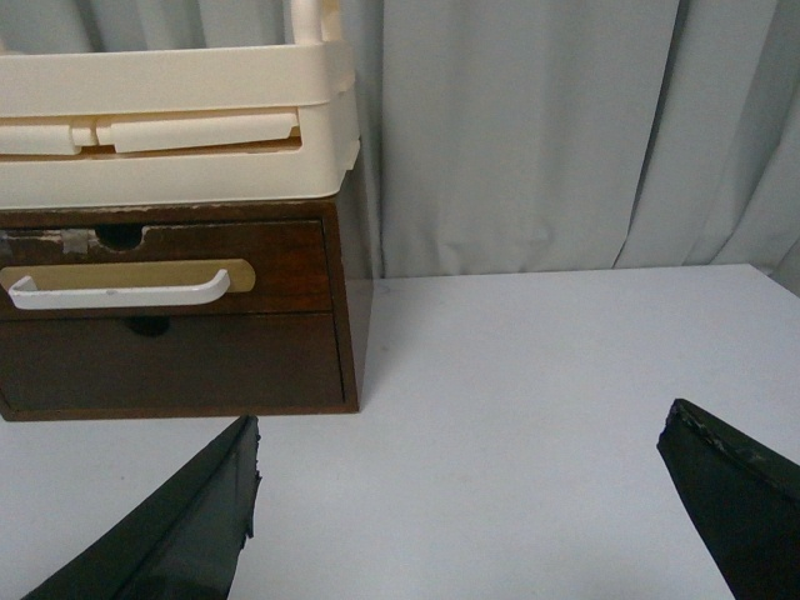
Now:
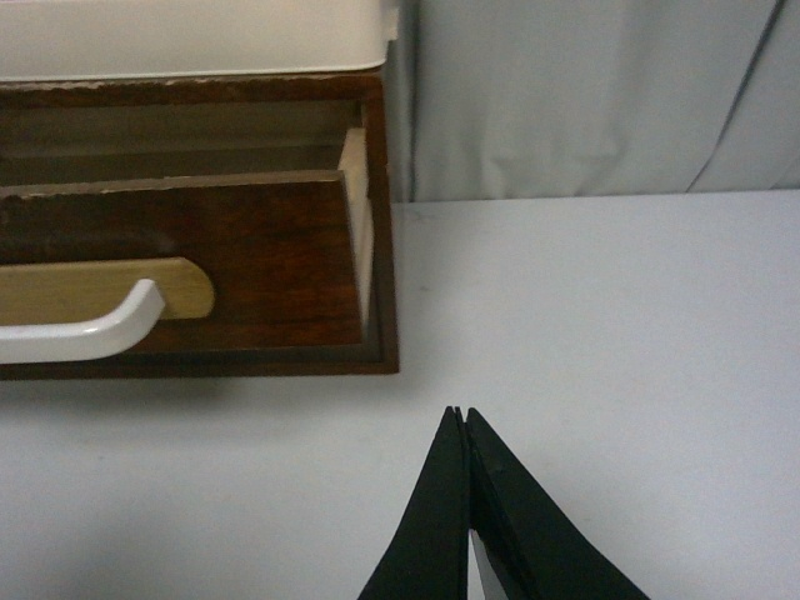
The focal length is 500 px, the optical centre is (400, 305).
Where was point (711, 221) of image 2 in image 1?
[627, 293]
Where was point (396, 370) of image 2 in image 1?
[355, 411]
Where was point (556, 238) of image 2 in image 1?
[498, 307]
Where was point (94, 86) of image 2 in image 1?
[144, 209]
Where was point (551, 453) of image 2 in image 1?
[471, 472]
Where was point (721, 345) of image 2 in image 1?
[618, 391]
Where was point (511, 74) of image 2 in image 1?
[456, 179]
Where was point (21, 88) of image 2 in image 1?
[98, 211]
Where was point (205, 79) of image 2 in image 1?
[218, 204]
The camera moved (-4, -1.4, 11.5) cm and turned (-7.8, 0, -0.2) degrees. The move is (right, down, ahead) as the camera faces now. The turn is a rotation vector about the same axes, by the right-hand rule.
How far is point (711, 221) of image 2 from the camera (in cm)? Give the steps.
Same point in image 1: (627, 293)
Lens distortion: small
With the camera's turn undone = (627, 293) rotated by (7.8, 0, 0.2) degrees = (630, 225)
Parallax in x = 630 - 711 = -81 px
Pixels from centre = 630 - 400 = 230 px
Depth = (focal length * move right - pixels from centre * move ahead) / parallax = (500 * (-4) - 230 * 11.5) / (-81) = (-2000 - 2645) / (-81) = -4645 / (-81) = 57.3 cm
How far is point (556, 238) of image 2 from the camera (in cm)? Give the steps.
Same point in image 1: (498, 307)
Lens distortion: small
With the camera's turn undone = (498, 307) rotated by (7.8, 0, 0.2) degrees = (499, 239)
Parallax in x = 499 - 556 = -57 px
Pixels from centre = 499 - 400 = 99 px
Depth = (focal length * move right - pixels from centre * move ahead) / parallax = (500 * (-4) - 99 * 11.5) / (-57) = (-2000 - 1138.5) / (-57) = -3138.5 / (-57) = 55.1 cm
